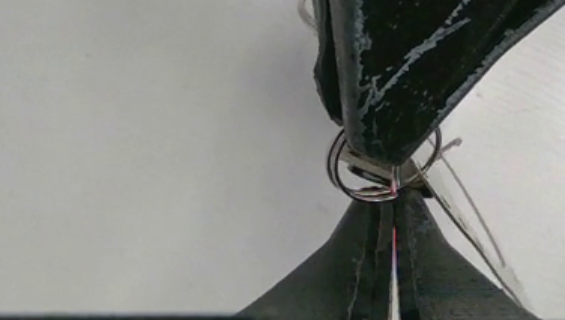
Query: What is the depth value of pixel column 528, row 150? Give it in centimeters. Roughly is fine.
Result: ~34 cm.
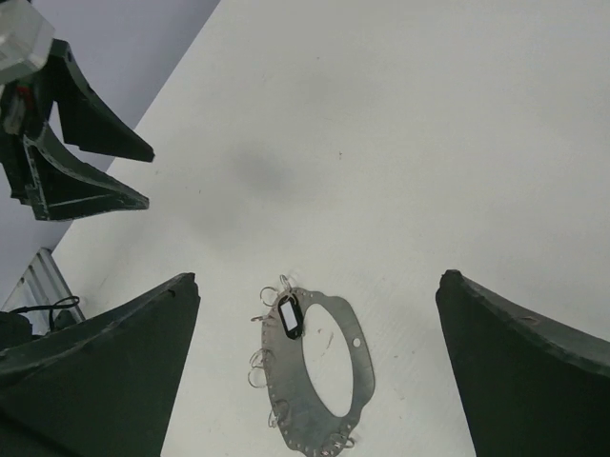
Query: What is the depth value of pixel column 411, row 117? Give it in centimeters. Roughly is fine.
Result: ~45 cm.
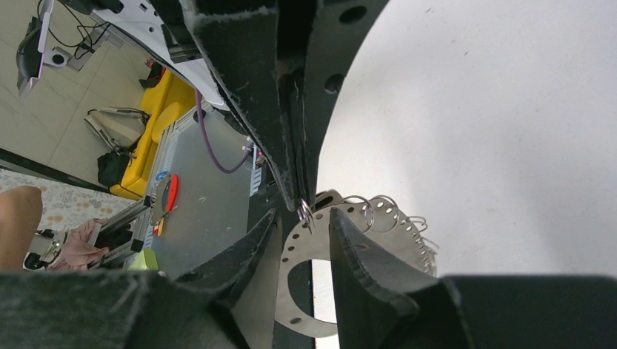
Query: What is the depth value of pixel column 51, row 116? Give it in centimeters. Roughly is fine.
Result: ~238 cm.
